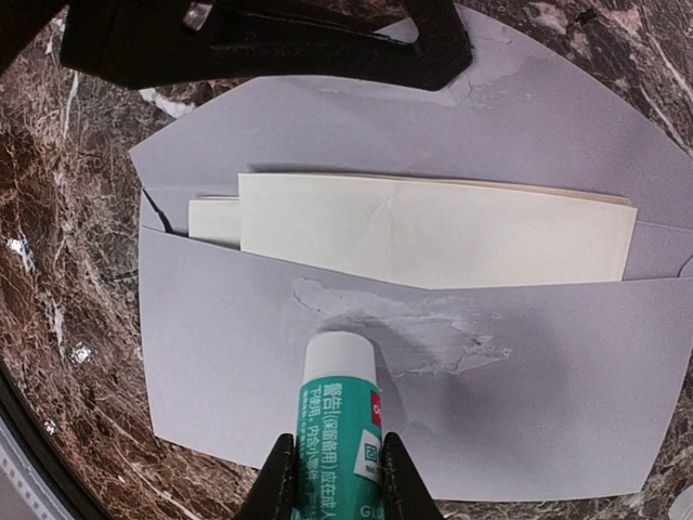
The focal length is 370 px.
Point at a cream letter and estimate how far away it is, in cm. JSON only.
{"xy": [432, 231], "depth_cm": 10.8}
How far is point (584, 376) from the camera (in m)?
0.10
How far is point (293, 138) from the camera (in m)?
0.11
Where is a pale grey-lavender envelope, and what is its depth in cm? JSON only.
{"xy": [271, 401], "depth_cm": 12.8}
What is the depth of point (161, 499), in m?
0.15
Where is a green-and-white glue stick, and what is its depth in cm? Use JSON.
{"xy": [340, 412], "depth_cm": 8.7}
